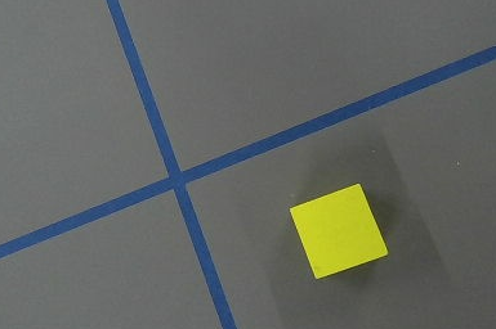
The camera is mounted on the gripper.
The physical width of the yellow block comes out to 1.9 inches.
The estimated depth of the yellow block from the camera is 15.6 inches.
